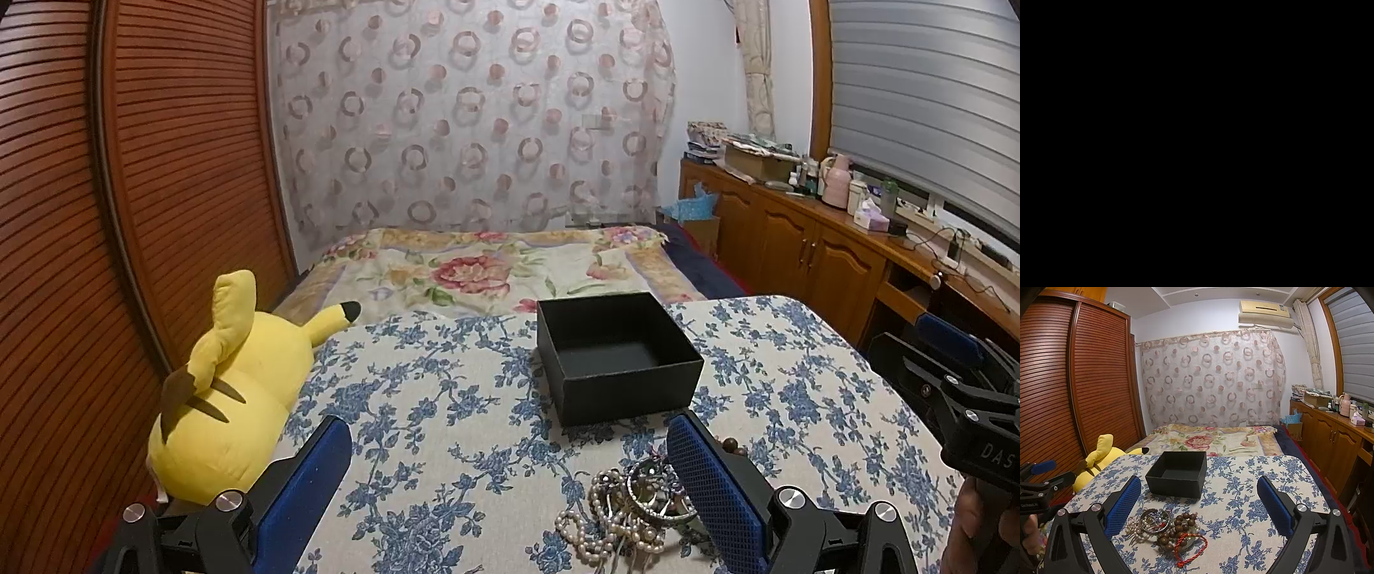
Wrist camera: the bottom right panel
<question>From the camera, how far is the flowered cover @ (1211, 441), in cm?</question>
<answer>approx. 129.0 cm</answer>
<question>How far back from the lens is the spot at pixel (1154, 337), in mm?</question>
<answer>approx. 2003 mm</answer>
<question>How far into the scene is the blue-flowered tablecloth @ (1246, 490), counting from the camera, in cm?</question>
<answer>approx. 30.7 cm</answer>
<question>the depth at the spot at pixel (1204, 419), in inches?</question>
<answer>approx. 90.7 in</answer>
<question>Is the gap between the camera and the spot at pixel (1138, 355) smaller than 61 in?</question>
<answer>no</answer>
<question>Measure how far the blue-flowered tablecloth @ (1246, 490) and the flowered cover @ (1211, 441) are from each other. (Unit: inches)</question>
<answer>approx. 38.8 in</answer>
